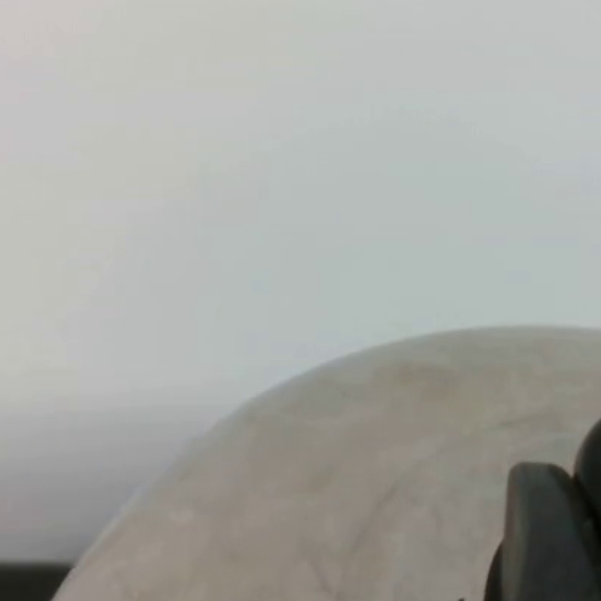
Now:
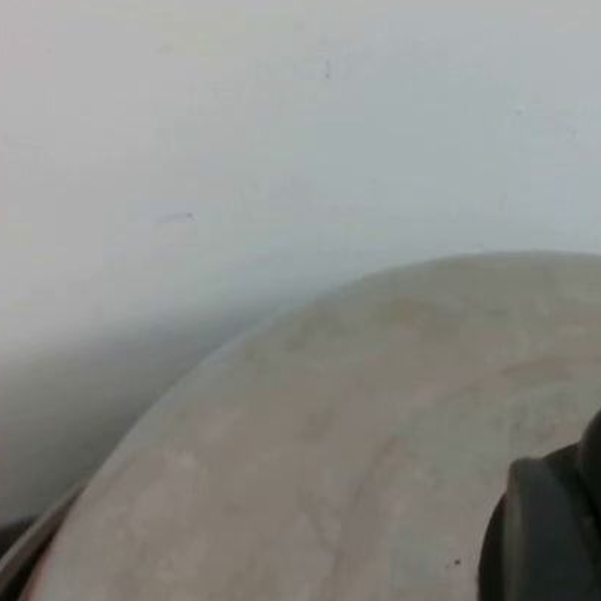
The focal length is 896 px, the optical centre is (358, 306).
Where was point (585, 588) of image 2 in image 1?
on the gripper
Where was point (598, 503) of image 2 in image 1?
on the gripper
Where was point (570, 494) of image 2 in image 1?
on the gripper
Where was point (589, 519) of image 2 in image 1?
on the gripper
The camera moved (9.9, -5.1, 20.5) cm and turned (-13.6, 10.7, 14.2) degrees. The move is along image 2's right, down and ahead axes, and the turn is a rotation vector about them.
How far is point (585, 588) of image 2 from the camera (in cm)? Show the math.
Same point in image 1: it moves with the camera, so can't triangulate
Depth by eye ~ 8.1 cm
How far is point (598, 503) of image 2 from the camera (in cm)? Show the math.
Same point in image 1: it moves with the camera, so can't triangulate
Depth by eye ~ 9.6 cm
